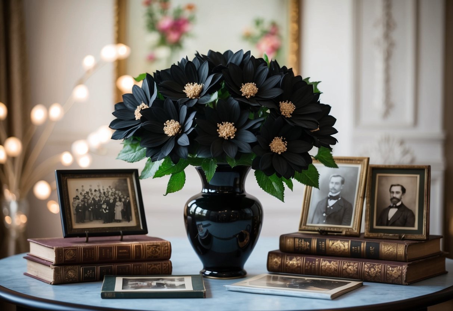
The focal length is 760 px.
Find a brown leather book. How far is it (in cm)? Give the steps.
Position in the image: (357, 268)
Edge pixels: (267, 262), (445, 272)
Size in the image = sqrt((445 - 267)**2 + (272 - 262)**2) = 178 px
Physical size ~ 31.6 cm
Depth = focal length * physical size / size in the image = 760 * 31.6 / 178 = 134.9 cm
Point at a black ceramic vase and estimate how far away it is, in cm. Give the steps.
Position in the image: (223, 222)
Edge pixels: (222, 277), (225, 164)
Size in the image = sqrt((225 - 222)**2 + (277 - 164)**2) = 113 px
Physical size ~ 20.0 cm
Depth = focal length * physical size / size in the image = 760 * 20.0 / 113 = 134.5 cm
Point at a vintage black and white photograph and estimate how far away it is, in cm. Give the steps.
Position in the image: (295, 286)
Edge pixels: (225, 286), (359, 286)
Size in the image = 359 - 225 = 134 px
Physical size ~ 22.2 cm
Depth = focal length * physical size / size in the image = 760 * 22.2 / 134 = 125.9 cm
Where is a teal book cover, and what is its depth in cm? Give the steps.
Position in the image: (153, 287)
Edge pixels: (102, 287), (204, 286)
Size in the image = sqrt((204 - 102)**2 + (287 - 286)**2) = 102 px
Physical size ~ 16.5 cm
Depth = focal length * physical size / size in the image = 760 * 16.5 / 102 = 122.9 cm
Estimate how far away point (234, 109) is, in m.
1.256
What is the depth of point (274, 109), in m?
1.263
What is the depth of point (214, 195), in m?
1.344
